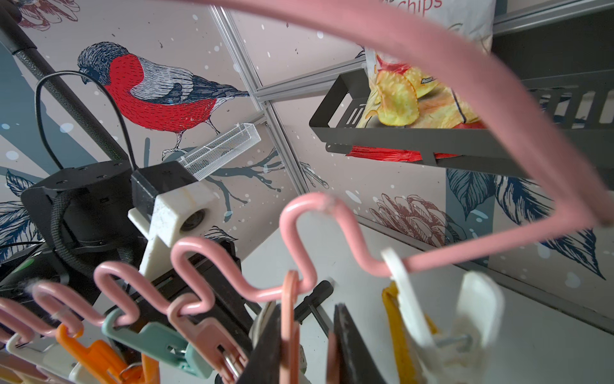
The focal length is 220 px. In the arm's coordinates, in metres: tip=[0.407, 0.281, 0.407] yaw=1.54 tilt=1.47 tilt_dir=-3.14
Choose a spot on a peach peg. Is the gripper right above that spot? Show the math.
Peach peg: at (290, 308)
Going straight down, the gripper lands at: (309, 312)
Gap right in the image ≈ -0.004 m
Gap up in the image ≈ -0.005 m
Image right, in the arm's axes = (cos(yaw), sin(yaw)) = (cos(1.54), sin(1.54)) = (0.031, 1.000)
Image up, in the arm's axes = (-sin(yaw), cos(yaw)) = (-1.000, 0.031)
Move = gap right * image right + gap up * image up = -0.004 * (0.031, 1.000) + (-0.005) * (-1.000, 0.031) = (0.005, -0.004) m
Goal = tip + move = (0.407, 0.281) + (0.005, -0.004) = (0.412, 0.277) m
Distance to move = sqrt(0.005^2 + (-0.004)^2) = 0.006 m
Lined up (within 0.02 m)? 0.006 < 0.02, so yes
